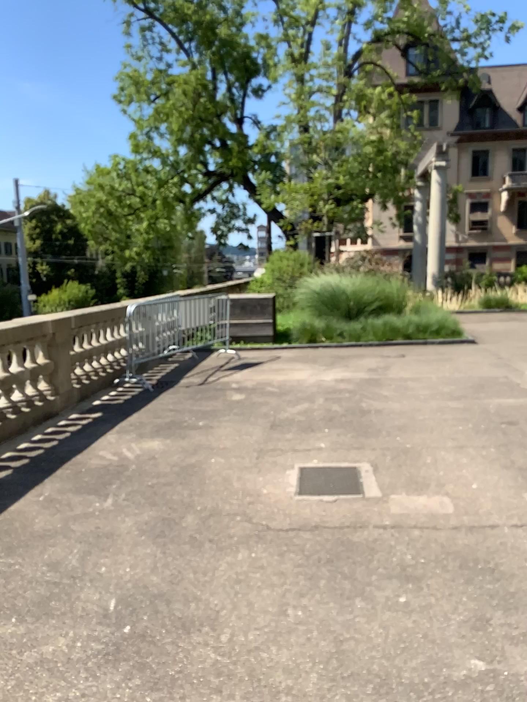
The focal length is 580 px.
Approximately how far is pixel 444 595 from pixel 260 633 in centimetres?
84

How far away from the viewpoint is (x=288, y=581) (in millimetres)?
2742

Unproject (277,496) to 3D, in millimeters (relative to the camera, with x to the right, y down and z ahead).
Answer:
(97, 997, 3744)

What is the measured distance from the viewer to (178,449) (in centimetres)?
481

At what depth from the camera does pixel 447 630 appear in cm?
231

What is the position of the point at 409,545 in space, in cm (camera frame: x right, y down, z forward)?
(76, 106, 300)

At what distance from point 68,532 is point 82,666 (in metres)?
1.27

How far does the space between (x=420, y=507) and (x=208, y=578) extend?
4.47 ft

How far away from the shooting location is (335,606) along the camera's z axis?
2521mm

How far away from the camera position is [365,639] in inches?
90.0

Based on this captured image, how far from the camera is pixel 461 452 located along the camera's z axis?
13.9 feet

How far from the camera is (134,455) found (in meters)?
4.74

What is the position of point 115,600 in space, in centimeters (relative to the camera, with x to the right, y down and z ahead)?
(-68, 119, 266)

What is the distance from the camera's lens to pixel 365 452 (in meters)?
4.42

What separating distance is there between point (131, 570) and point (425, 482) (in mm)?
1938

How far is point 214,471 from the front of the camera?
14.0ft
